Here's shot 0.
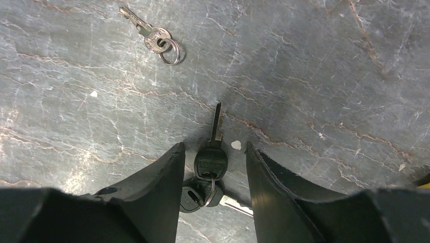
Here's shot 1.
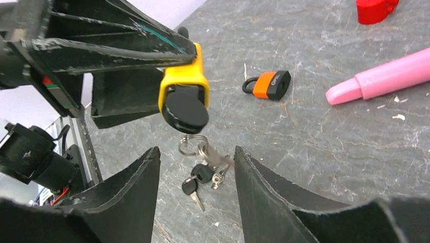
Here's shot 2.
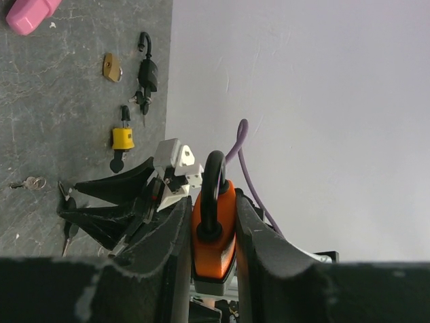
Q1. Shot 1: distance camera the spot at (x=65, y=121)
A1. 0.686 m

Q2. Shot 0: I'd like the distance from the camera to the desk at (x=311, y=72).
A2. 0.134 m

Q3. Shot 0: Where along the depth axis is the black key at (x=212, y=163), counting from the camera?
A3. 0.150 m

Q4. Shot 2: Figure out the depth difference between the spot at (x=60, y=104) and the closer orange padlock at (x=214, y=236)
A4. 0.230 m

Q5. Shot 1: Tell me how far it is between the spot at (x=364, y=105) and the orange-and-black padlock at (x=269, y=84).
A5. 0.120 m

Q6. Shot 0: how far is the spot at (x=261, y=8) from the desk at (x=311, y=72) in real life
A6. 0.046 m

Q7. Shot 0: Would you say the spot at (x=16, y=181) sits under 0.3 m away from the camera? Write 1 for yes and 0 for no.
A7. 1

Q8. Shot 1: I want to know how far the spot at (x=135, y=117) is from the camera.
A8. 0.197 m

